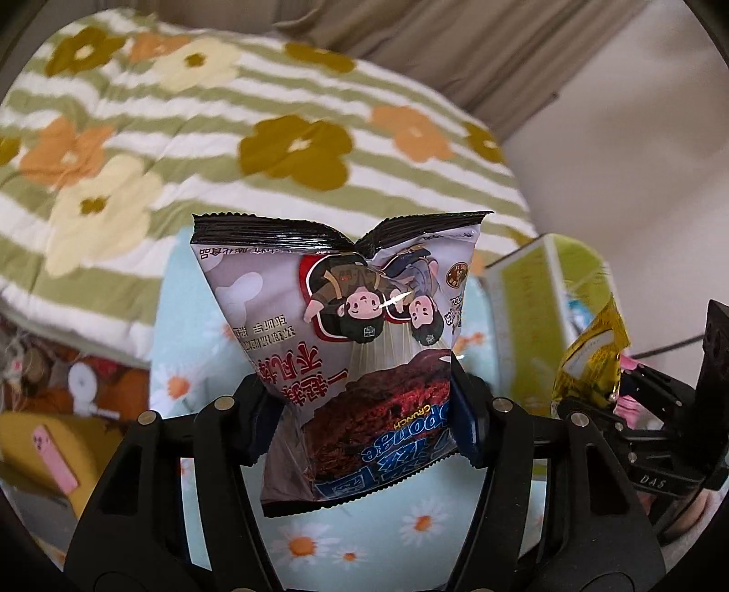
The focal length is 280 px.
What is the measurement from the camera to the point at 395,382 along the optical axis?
82 mm

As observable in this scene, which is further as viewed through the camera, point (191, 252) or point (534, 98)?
point (534, 98)

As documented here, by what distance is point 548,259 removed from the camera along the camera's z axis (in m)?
0.28

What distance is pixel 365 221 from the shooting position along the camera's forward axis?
57.2 centimetres

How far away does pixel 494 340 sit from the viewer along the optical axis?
34.8 centimetres

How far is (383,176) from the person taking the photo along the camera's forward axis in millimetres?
647

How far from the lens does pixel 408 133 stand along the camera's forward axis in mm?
763

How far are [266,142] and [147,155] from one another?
26.3 cm

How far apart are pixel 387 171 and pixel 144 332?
62.1 cm

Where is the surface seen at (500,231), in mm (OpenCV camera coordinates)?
(401, -147, 744)

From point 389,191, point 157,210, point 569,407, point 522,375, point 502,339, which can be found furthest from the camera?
point 389,191

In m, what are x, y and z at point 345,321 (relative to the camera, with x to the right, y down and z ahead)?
(-0.005, 0.011, 0.078)

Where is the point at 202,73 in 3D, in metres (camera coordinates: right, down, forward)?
(-0.438, -0.566, 0.506)

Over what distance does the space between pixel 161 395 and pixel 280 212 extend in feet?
1.24

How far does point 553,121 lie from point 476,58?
0.46 m

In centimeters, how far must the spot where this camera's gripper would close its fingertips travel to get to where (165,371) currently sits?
17.7

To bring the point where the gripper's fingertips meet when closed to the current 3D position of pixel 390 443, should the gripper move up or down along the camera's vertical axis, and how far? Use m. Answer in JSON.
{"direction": "down", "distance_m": 0.020}

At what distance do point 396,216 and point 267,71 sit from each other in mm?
590

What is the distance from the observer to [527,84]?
91.0cm

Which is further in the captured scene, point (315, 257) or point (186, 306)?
point (186, 306)

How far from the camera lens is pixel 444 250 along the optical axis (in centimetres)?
9.0

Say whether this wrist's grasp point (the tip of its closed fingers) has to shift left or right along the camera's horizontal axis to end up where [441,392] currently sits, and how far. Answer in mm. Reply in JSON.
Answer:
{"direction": "right", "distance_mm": 27}

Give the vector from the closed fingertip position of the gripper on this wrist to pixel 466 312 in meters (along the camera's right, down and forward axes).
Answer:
(0.135, 0.005, 0.220)

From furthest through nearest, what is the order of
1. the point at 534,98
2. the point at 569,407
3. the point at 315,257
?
the point at 534,98 → the point at 569,407 → the point at 315,257

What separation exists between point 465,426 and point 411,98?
1.06 meters

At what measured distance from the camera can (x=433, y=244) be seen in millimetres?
90
